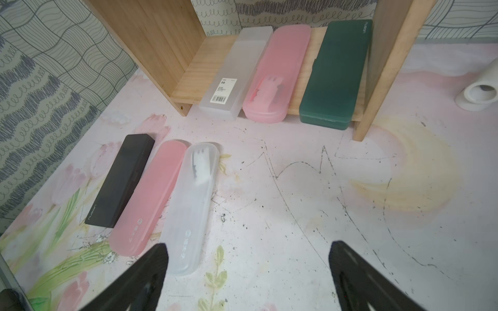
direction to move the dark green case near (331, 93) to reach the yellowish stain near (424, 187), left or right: right
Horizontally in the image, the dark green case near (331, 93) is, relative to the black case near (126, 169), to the right.
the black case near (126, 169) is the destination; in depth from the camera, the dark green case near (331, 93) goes farther
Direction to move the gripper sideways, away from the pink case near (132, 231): right.
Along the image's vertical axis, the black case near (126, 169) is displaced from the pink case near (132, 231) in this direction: up.
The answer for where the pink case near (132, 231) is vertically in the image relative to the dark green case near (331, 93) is down.
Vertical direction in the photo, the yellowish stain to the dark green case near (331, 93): up.
